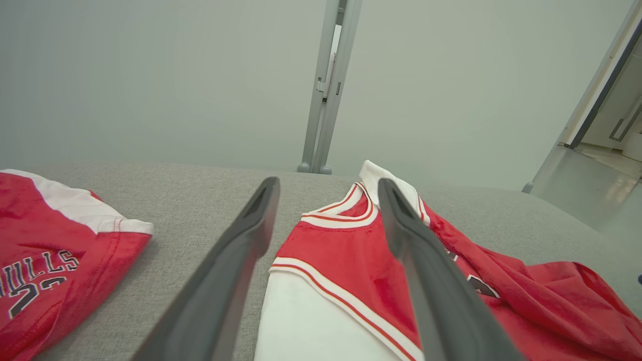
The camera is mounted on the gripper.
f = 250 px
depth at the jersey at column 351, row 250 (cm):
27
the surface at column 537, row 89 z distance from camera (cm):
80
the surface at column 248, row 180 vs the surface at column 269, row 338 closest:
surface at column 269, row 338
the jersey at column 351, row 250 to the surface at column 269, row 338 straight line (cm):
12
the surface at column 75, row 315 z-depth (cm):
16
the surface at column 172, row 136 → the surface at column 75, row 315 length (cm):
59
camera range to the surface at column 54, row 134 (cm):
60
